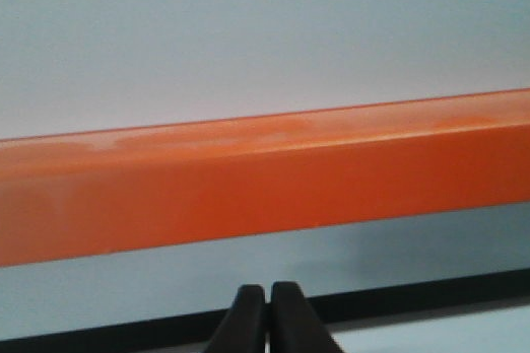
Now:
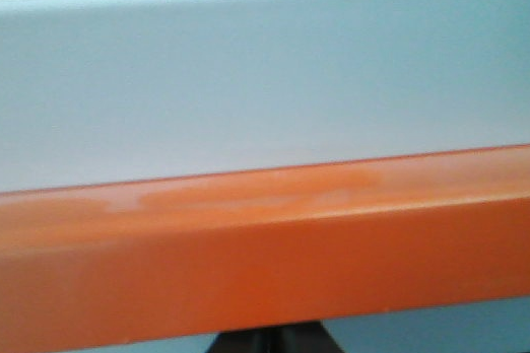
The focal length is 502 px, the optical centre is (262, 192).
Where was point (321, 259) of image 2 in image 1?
[263, 186]
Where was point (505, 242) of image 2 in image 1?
[408, 173]
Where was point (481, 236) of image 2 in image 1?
[389, 168]
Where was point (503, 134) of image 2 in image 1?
[417, 90]
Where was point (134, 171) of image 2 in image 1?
[113, 122]
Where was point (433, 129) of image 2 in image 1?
[359, 86]
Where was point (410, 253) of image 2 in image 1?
[333, 181]
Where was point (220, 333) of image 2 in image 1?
on the gripper
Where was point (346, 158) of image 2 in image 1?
[289, 111]
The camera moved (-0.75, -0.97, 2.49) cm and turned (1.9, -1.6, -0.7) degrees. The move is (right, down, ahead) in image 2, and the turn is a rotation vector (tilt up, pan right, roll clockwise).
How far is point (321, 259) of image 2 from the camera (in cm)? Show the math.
In image 1: (263, 186)
Lens distortion: small
Without the rotation = (263, 186) rotated by (-1.9, 1.6, 0.7) degrees = (277, 203)
Parallax in y = 203 - 259 = -56 px
Pixels from centre = 203 - 192 = 11 px
Depth = (focal length * move down - pixels from centre * move ahead) / parallax = (502 * (-0.97) - 11 * 2.49) / (-56) = (-486.94 - 27.39) / (-56) = -514.33 / (-56) = 9.2 cm
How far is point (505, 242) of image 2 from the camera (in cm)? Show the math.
In image 1: (408, 173)
Lens distortion: small
Without the rotation = (408, 173) rotated by (-1.9, 1.6, 0.7) degrees = (423, 191)
Parallax in x = 423 - 505 = -82 px
Pixels from centre = 423 - 262 = 161 px
Depth = (focal length * move right - pixels from centre * move ahead) / parallax = (502 * (-0.75) - 161 * 2.49) / (-82) = (-376.5 - 400.89) / (-82) = -777.39 / (-82) = 9.5 cm
